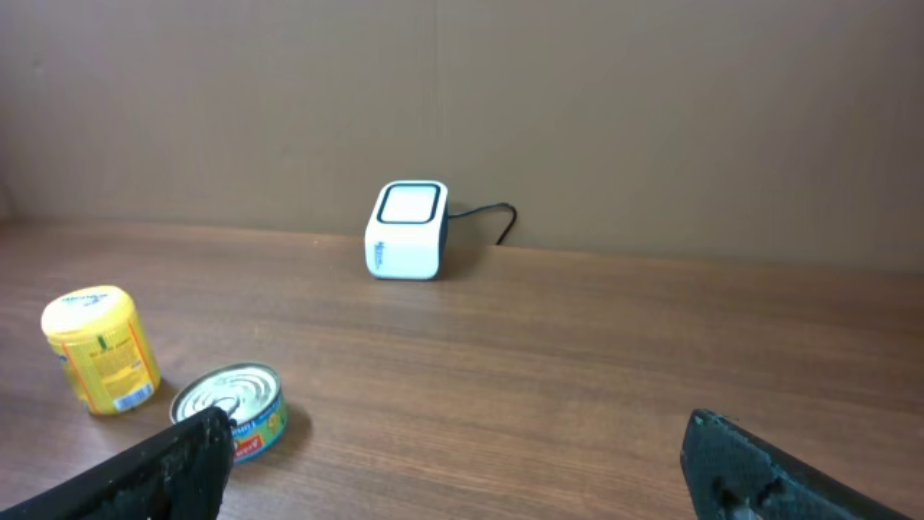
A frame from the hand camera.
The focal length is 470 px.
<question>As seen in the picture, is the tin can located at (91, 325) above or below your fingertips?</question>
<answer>The tin can located at (91, 325) appears above the fingertips in the picture.</answer>
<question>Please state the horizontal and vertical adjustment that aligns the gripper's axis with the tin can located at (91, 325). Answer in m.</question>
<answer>The sideways and vertical offset from the gripper's axis to the tin can located at (91, 325) is 0.266 m to the left and 0.112 m down.</answer>
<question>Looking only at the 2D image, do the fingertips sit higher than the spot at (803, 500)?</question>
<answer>Yes.</answer>
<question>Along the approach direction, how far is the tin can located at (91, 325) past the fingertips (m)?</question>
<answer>The fingertips would draw even with the tin can located at (91, 325) after a forward move of 0.211 m.</answer>
